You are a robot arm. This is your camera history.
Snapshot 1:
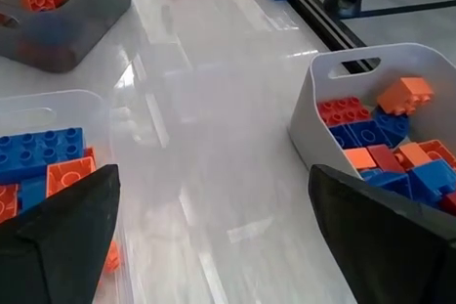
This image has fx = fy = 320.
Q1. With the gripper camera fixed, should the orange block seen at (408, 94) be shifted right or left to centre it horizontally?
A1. left

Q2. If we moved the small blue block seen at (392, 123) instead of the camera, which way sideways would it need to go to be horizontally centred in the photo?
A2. left

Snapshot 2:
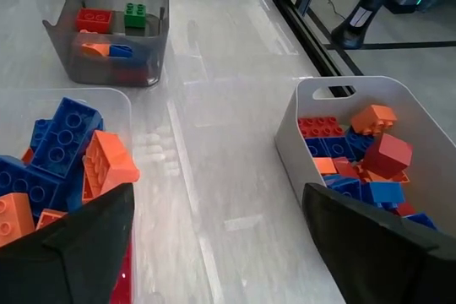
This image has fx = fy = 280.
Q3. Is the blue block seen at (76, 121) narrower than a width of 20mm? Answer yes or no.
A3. no

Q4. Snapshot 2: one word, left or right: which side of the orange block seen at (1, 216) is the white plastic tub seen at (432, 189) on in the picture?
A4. right

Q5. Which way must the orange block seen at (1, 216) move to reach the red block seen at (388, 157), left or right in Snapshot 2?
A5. right

